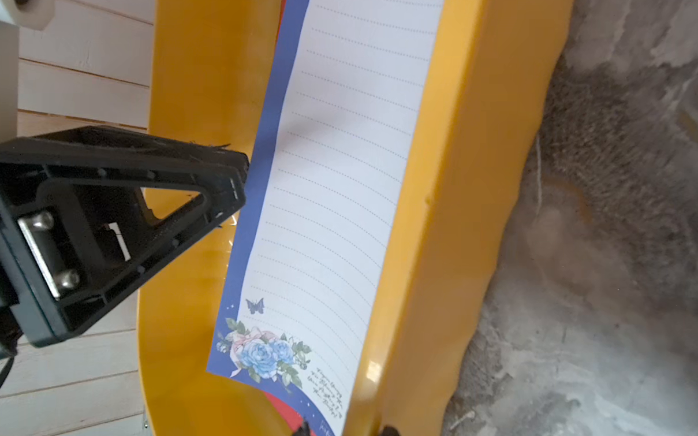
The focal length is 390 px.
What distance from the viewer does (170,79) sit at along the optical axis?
251 mm

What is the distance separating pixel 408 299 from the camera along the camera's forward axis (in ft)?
0.259

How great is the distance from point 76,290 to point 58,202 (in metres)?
0.027

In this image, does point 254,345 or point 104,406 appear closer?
point 254,345

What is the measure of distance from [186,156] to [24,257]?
60 millimetres

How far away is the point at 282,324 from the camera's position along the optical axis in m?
0.202

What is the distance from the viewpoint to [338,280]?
18.5 centimetres

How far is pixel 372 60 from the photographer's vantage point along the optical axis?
0.559 ft

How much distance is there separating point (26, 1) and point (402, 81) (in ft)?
0.443

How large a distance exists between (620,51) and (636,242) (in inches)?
1.97

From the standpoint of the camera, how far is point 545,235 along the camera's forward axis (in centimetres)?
12.6

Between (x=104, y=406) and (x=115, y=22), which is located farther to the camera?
(x=104, y=406)

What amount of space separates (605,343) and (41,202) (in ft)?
0.576

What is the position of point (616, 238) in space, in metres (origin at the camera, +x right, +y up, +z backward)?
(0.076, -0.006, -0.111)

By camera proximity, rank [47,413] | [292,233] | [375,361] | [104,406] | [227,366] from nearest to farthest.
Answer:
[375,361] → [292,233] → [227,366] → [47,413] → [104,406]

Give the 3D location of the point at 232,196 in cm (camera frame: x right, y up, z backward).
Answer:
(-4.7, 0.8, -15.5)

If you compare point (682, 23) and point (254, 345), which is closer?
point (682, 23)

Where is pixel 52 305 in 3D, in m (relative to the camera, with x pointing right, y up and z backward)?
(-0.095, -0.026, -0.122)

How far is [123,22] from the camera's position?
44.8 centimetres

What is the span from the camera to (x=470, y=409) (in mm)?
146

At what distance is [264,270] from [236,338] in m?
0.043

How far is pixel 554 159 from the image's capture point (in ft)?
0.407

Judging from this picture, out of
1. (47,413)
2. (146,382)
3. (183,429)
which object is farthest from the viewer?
(47,413)
